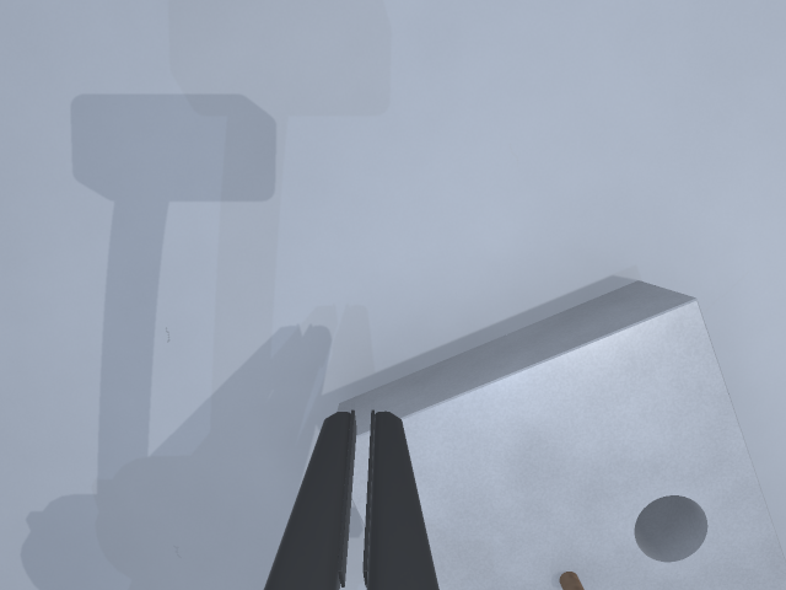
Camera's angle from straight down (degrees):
10°
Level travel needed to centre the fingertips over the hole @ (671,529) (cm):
10.2 centimetres
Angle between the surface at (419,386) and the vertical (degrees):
0°
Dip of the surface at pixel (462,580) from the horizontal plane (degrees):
0°
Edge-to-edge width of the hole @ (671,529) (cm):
2.2 centimetres
